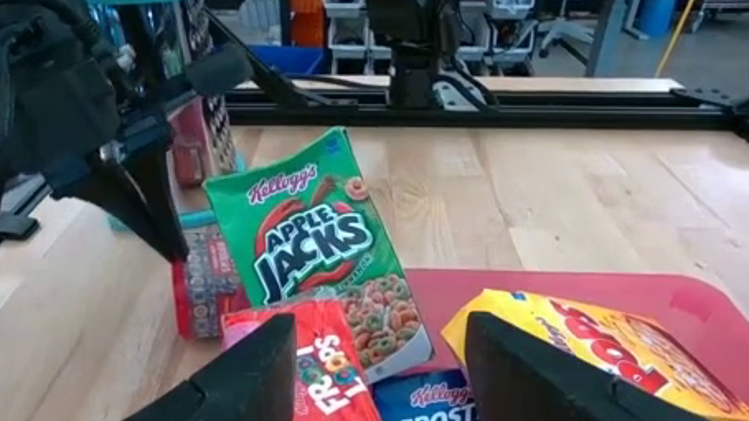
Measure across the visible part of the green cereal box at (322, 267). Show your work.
Real size ≈ 7.1 cm
Endpoints: (250, 297), (389, 241)
Size in pixels = √((389 − 250)² + (297 − 241)²) = 150 px
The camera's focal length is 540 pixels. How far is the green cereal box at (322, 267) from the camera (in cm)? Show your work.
Distance from the camera = focal length × real size ÷ size in pixels = 540 × 7.1 ÷ 150 = 25.6 cm
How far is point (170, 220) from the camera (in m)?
0.311
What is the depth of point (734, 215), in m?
0.457
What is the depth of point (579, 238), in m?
0.432
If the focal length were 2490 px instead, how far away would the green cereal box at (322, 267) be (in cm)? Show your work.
Distance from the camera = focal length × real size ÷ size in pixels = 2490 × 7.1 ÷ 150 = 117.9 cm
